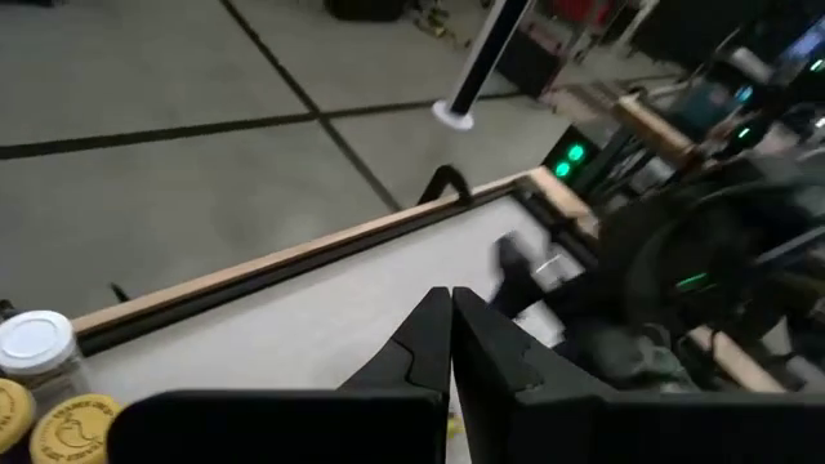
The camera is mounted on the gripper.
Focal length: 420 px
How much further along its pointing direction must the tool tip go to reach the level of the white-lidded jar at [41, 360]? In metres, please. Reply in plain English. Along the tool axis, the white-lidded jar at [41, 360] sits beyond the tool tip by 0.146 metres.
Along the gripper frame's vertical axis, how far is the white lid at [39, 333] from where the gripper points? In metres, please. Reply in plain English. In the gripper frame, the vertical correction needed to align with the white lid at [39, 333] is 0.114 metres down.
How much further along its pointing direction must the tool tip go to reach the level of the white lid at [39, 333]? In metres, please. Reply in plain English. Along the tool axis, the white lid at [39, 333] sits beyond the tool tip by 0.161 metres.
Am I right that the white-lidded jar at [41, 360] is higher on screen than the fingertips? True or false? False.
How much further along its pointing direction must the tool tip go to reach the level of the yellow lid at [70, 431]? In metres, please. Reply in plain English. Along the tool axis, the yellow lid at [70, 431] sits beyond the tool tip by 0.114 metres.
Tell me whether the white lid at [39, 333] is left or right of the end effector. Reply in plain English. Relative to the end effector, the white lid at [39, 333] falls on the left.
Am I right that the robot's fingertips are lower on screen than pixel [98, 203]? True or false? True.
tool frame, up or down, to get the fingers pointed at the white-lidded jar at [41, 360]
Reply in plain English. To aim directly at the white-lidded jar at [41, 360], the end effector must shift, in its own frame, down.
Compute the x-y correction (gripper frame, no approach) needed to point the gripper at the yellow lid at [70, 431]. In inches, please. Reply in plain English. The alignment correction needed for the yellow lid at [70, 431] in the end effector's frame is 9.3 inches to the left and 6.2 inches down.
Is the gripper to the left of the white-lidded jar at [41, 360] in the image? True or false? false
